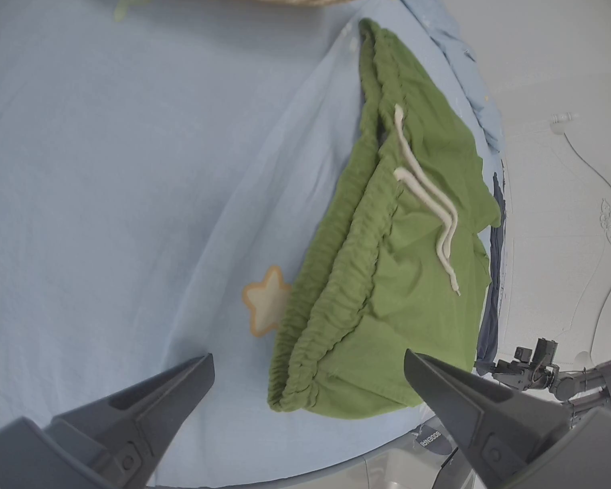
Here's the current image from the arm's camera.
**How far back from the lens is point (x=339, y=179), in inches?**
Roughly 5.0 in from the viewpoint.

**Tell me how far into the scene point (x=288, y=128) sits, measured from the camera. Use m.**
0.117 m or so.

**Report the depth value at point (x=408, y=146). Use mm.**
It's about 152 mm away.

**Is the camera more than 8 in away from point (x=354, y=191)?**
Nope

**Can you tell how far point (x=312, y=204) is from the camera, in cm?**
Its depth is about 12.6 cm.

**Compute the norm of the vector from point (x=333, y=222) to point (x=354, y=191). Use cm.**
Looks like 2.5 cm.

